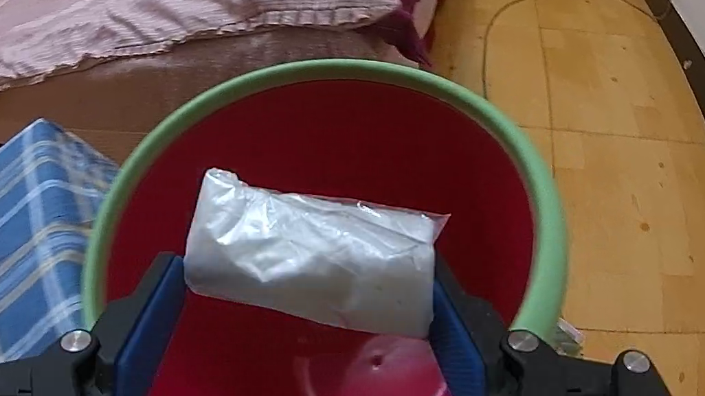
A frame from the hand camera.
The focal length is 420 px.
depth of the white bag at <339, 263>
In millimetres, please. The depth is 95 mm.
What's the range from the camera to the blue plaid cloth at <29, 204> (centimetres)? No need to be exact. 31 cm or so.
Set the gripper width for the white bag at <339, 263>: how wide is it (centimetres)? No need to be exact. 3 cm wide.
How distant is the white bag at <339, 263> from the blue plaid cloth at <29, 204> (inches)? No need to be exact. Around 13 in, point to point.
